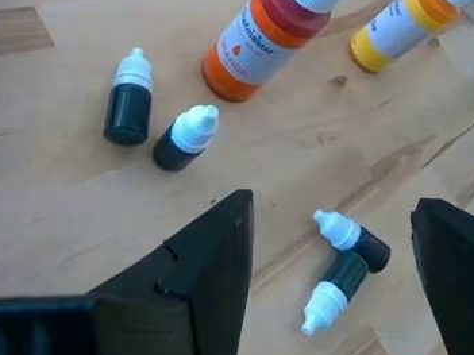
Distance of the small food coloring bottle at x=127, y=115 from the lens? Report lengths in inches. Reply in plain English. The distance between the lens and the small food coloring bottle at x=127, y=115 is 7.6 in.
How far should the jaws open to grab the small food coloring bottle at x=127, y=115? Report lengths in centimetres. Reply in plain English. The small food coloring bottle at x=127, y=115 is approximately 1.8 cm in width.
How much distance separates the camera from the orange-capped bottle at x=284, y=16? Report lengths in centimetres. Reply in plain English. From the viewpoint of this photo, the orange-capped bottle at x=284, y=16 is 19.2 cm away.
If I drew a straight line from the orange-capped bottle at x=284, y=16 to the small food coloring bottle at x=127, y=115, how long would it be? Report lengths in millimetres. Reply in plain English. Going straight from the orange-capped bottle at x=284, y=16 to the small food coloring bottle at x=127, y=115 covers 82 mm.
